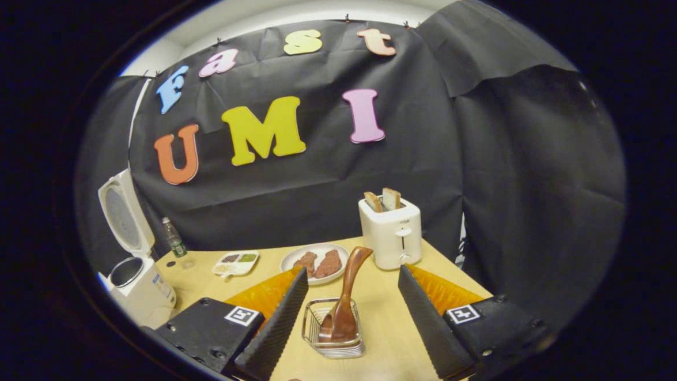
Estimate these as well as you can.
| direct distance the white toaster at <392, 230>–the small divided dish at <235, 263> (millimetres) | 530 |
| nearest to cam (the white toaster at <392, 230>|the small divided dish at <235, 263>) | white toaster |
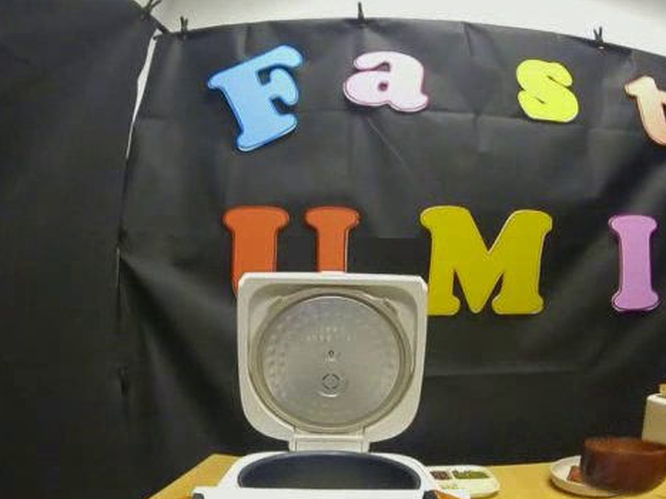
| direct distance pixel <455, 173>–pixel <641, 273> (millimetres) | 633 |
